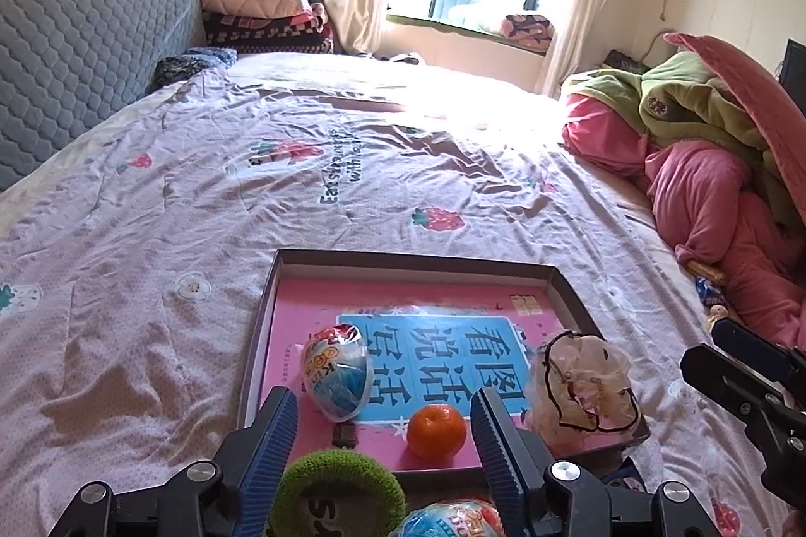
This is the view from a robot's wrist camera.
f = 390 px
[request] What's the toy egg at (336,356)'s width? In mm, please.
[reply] I'd say 48 mm.
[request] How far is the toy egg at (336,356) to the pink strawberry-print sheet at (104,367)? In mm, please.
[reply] Approximately 192 mm.
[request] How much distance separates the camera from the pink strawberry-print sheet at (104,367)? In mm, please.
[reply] Roughly 246 mm.
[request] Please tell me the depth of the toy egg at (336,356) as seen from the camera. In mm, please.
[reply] Its depth is about 249 mm.
